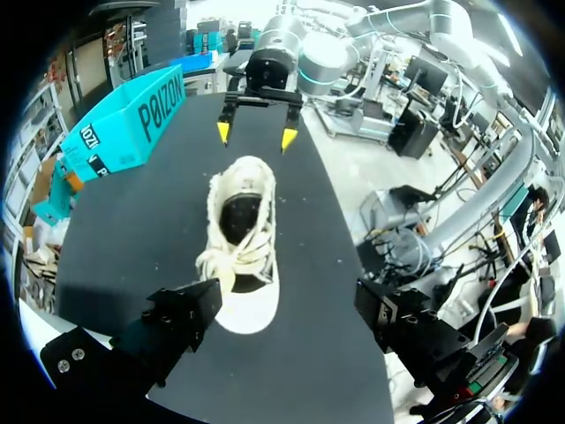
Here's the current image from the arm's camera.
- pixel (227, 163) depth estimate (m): 0.358
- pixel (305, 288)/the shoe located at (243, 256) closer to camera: shoe located at (243, 256)
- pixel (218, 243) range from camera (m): 0.183
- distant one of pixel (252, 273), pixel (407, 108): pixel (407, 108)
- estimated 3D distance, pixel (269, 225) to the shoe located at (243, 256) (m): 0.047
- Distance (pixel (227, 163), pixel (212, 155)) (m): 0.049
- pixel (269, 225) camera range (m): 0.210
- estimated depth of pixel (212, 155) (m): 0.367
